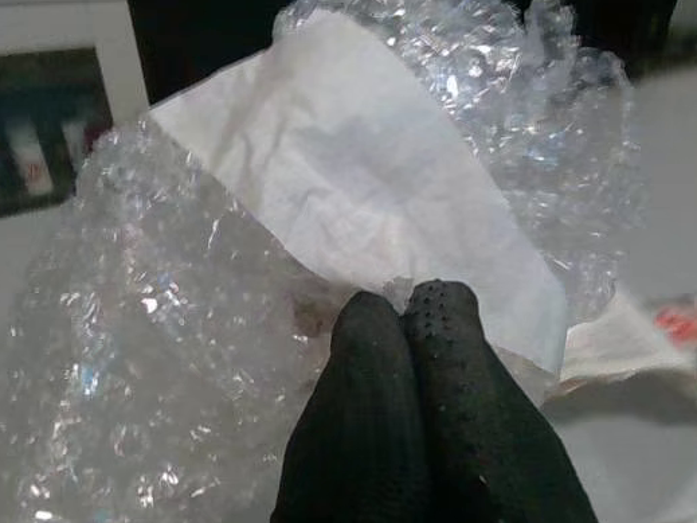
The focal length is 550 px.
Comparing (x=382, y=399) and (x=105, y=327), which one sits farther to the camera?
(x=105, y=327)

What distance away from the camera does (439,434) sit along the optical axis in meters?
0.06

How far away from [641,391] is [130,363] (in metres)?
0.23

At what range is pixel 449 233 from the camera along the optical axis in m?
0.11

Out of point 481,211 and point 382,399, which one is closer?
point 382,399

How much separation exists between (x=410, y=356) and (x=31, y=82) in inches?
36.38

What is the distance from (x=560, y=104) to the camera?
0.13m

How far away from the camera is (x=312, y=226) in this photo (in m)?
0.11

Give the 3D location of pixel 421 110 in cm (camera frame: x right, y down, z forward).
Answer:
(1.6, -3.2, 11.7)

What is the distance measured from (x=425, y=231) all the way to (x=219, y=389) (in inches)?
2.05

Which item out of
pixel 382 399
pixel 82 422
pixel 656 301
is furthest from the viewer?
pixel 656 301

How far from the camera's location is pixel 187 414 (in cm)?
10.8

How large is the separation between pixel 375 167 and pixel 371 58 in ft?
0.08

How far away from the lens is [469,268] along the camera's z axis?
110 mm

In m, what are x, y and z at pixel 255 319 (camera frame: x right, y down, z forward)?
(-0.019, 0.012, 0.110)

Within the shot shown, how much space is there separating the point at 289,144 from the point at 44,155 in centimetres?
88.9

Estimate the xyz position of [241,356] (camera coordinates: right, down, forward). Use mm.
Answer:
(-22, 19, 110)

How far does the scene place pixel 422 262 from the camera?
0.11m

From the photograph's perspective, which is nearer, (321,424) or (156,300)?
(321,424)

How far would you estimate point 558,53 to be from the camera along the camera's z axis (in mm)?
131

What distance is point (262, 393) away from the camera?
0.11 m

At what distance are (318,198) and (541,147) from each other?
0.180 ft

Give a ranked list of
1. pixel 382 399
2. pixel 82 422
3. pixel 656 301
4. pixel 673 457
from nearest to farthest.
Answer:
pixel 382 399 < pixel 82 422 < pixel 673 457 < pixel 656 301
